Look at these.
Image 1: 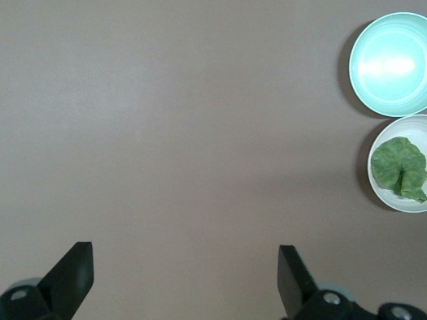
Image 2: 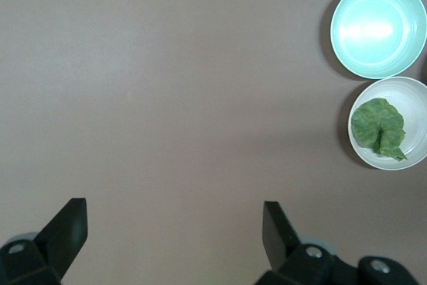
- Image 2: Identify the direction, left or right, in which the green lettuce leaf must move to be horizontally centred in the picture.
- Left.
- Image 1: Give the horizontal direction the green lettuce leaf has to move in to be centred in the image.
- Left.
